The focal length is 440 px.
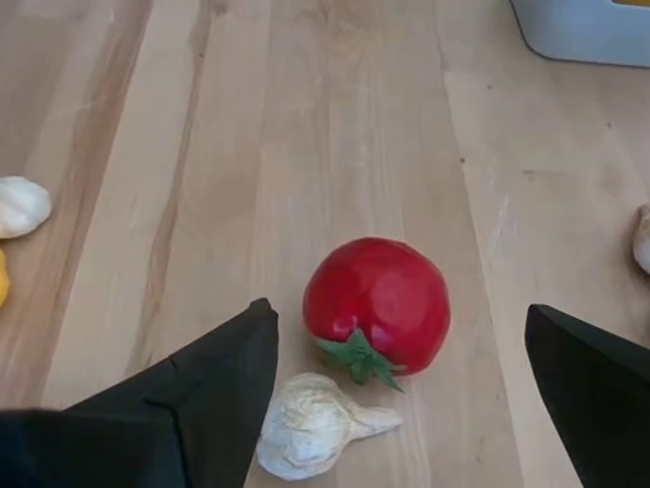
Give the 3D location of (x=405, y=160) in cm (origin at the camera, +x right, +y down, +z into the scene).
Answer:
(5.7, -5.8, 30.4)

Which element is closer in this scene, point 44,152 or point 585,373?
point 585,373

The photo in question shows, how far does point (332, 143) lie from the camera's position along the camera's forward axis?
1.010 ft

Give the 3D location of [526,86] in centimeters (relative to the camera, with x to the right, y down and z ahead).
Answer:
(16.7, -13.1, 35.0)

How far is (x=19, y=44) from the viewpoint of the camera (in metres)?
0.336

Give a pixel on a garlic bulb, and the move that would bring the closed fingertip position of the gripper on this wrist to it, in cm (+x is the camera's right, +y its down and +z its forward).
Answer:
(316, 423), offset (-2.4, 5.5, 7.4)

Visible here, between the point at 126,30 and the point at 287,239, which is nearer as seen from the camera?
the point at 287,239

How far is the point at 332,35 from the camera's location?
0.364 m

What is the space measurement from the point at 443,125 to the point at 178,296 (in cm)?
21.8

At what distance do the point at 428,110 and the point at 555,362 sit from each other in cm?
27.4

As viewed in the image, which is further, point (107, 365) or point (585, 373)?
point (107, 365)

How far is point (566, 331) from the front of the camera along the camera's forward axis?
86 mm

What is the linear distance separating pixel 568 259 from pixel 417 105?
0.514 feet

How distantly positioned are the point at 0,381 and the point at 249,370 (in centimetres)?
20.3

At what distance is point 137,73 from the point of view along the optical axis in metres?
0.329

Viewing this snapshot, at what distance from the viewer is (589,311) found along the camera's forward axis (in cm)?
25.5

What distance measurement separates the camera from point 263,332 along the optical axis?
92 millimetres

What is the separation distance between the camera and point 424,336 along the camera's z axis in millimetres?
190
